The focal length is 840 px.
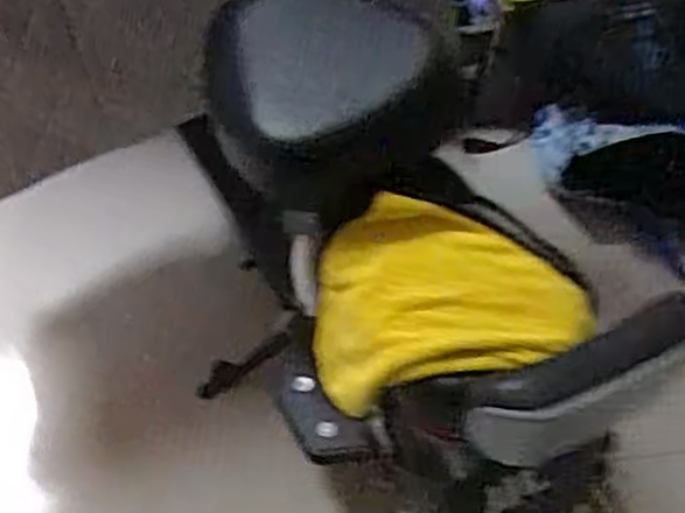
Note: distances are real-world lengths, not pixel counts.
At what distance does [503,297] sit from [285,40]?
0.499 m

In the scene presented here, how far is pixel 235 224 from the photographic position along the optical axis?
4.424 feet

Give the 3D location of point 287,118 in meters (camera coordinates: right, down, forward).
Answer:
(-0.083, -0.205, 1.250)

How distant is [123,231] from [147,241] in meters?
0.049

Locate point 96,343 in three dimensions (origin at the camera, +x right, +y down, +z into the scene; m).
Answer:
(-0.427, 0.151, 1.410)

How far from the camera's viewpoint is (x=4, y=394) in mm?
1357

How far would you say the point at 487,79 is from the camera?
181.9 centimetres

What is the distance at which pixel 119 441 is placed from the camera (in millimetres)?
1351

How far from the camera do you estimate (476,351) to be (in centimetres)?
74.0

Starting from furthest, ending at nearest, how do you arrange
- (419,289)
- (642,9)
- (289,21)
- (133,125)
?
(642,9)
(133,125)
(289,21)
(419,289)

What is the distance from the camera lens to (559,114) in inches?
69.77

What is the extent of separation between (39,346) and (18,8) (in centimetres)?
57.5

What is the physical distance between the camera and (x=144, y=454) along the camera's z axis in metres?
1.338

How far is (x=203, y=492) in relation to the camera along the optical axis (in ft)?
4.224

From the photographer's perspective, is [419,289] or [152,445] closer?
[419,289]

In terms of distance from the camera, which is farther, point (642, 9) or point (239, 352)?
point (642, 9)

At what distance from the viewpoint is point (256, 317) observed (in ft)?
4.430

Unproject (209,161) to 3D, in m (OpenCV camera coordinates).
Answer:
(-0.211, -0.151, 1.320)

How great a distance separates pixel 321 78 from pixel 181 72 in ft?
0.743

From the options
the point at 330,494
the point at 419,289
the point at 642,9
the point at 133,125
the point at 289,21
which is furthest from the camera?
the point at 642,9

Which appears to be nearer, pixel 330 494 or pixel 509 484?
pixel 509 484

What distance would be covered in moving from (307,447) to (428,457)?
0.720ft

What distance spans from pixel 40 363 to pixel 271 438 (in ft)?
1.458
